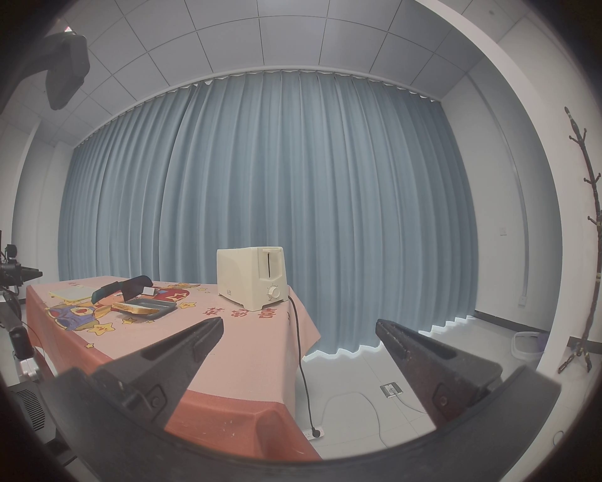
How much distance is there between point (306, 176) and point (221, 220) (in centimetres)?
75.0

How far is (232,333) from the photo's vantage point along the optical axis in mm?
272

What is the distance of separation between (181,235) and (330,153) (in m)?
1.392

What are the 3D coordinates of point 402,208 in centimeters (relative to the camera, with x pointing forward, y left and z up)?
(127.4, -89.0, 27.9)

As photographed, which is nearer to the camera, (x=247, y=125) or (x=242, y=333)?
(x=242, y=333)

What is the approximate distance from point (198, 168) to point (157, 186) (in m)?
0.422

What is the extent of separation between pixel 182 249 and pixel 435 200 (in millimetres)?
2305

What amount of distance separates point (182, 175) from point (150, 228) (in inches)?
21.70

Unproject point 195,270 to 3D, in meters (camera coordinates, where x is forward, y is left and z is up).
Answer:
(1.168, 0.856, -0.249)

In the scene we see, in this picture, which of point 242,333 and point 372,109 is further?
point 372,109

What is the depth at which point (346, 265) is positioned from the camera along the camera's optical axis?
1248 millimetres

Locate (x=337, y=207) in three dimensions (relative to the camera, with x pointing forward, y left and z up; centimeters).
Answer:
(125.8, -29.1, 25.7)

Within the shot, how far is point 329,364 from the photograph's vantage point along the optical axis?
1.085 meters

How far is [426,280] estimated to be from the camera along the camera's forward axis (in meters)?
1.251

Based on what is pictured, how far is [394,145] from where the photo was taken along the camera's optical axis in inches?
50.90

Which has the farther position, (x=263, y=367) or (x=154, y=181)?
(x=154, y=181)

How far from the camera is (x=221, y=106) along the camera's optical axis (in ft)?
3.984

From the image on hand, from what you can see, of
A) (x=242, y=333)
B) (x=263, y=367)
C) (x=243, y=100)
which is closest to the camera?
(x=263, y=367)

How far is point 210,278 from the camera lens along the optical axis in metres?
1.153

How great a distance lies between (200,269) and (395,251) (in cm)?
161.3

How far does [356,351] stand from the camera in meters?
1.214

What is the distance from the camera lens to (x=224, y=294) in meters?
0.472

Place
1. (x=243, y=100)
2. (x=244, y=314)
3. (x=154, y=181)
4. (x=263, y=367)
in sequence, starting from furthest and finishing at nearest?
(x=243, y=100) > (x=154, y=181) > (x=244, y=314) > (x=263, y=367)
